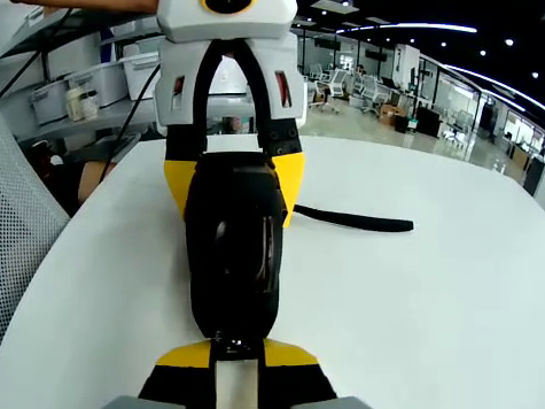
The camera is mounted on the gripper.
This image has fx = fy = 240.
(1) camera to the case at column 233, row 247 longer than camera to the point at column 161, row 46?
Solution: no
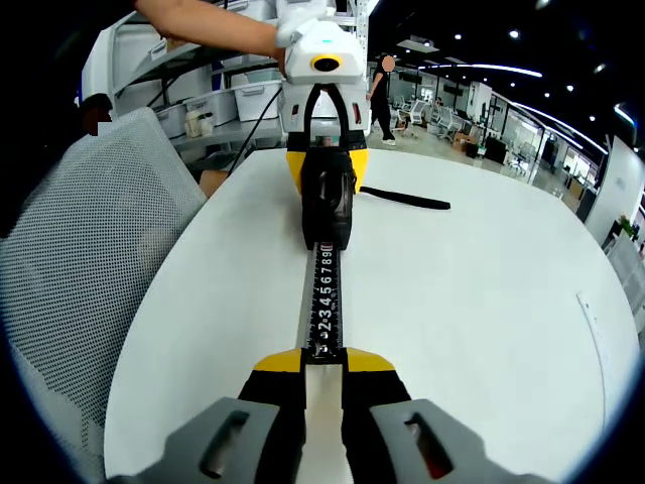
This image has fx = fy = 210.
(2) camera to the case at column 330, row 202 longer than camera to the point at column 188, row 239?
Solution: no
